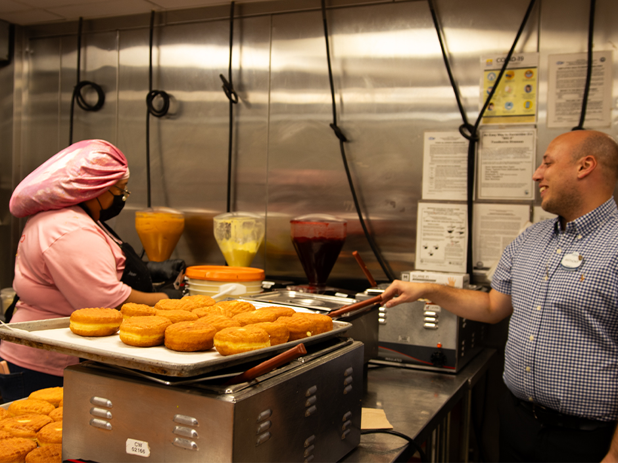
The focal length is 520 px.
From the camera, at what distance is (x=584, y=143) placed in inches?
70.9

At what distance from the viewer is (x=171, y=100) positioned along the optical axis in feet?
10.8

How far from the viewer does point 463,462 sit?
2289 millimetres

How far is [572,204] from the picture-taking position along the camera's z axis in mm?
1805

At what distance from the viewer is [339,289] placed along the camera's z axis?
8.16 ft

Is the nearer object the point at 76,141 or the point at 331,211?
the point at 331,211

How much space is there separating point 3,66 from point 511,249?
138 inches

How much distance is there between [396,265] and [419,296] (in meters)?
0.70

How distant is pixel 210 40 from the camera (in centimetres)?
316

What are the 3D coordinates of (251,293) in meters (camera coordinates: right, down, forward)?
(-0.27, 0.29, 2.39)

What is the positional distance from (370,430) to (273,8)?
2435mm

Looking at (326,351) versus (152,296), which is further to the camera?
(152,296)

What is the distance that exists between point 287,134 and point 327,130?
251 mm

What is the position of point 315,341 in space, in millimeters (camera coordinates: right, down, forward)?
(14, 246, 1160)

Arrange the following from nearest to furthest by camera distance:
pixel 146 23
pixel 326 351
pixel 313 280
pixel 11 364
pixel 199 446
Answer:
pixel 199 446, pixel 326 351, pixel 11 364, pixel 313 280, pixel 146 23

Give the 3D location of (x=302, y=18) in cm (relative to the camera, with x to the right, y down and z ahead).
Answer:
(-4, -120, 293)

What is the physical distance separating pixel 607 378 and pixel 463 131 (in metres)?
1.35

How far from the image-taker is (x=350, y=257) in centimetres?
283

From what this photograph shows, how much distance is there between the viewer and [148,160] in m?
3.30

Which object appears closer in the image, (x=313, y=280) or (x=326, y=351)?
(x=326, y=351)

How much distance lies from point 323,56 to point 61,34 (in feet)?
6.33

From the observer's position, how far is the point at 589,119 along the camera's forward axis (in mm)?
2373

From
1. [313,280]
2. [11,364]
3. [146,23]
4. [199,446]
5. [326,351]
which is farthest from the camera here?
[146,23]
